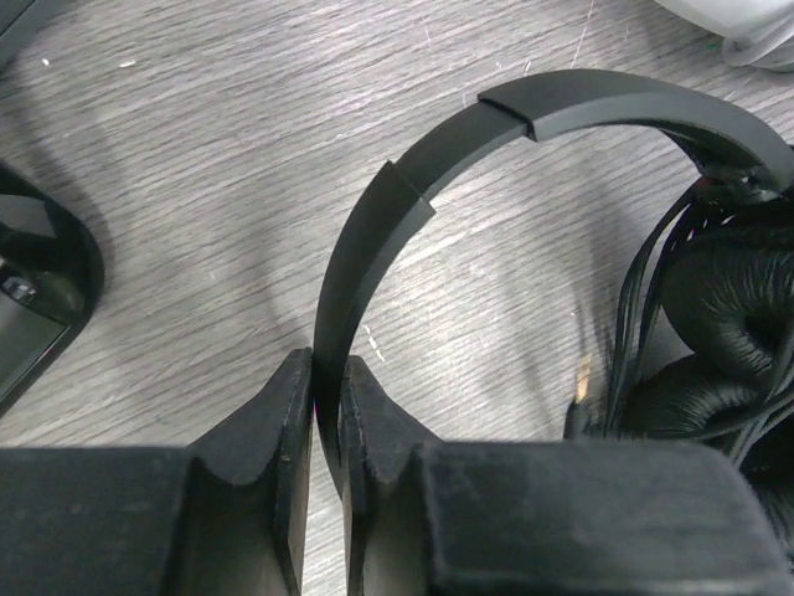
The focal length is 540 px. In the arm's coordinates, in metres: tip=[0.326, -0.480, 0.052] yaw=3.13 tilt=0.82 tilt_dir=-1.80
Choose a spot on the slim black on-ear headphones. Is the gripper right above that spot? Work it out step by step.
Slim black on-ear headphones: at (764, 313)
Spot straight below the gripper: (306, 350)
Error right in the picture ≈ 0.110 m
Error up in the picture ≈ 0.016 m
Picture right, in the arm's axes = (cos(yaw), sin(yaw)) = (cos(3.13), sin(3.13)) = (-1.000, 0.012)
Picture up, in the arm's axes = (-sin(yaw), cos(yaw)) = (-0.012, -1.000)
Move = error right · picture right + error up · picture up = 0.110 · (-1.000, 0.012) + 0.016 · (-0.012, -1.000) = (-0.110, -0.015) m
Goal = tip + move = (0.326, -0.480) + (-0.110, -0.015) = (0.216, -0.495) m
Distance to move = √((-0.110)² + (-0.015)²) = 0.111 m
Lined up (within 0.02 m)? 0.111 ≥ 0.02, so no
